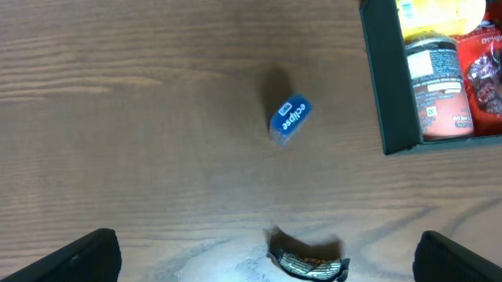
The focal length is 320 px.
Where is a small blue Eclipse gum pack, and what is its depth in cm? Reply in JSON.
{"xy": [288, 118], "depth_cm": 28.8}
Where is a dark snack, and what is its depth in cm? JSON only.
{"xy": [322, 271], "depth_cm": 30.8}
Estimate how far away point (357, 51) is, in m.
0.381
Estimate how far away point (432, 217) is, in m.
0.347
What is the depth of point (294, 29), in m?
0.387
